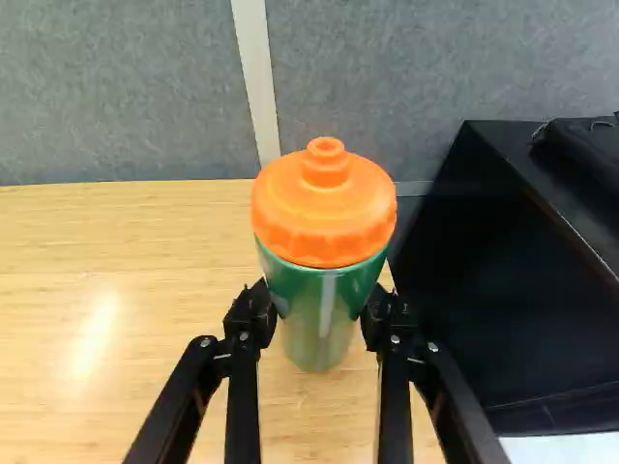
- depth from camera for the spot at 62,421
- about 20.2 centimeters
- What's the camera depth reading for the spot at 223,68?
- about 33.5 centimeters
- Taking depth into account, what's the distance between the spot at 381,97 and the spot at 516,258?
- about 32.0 centimeters
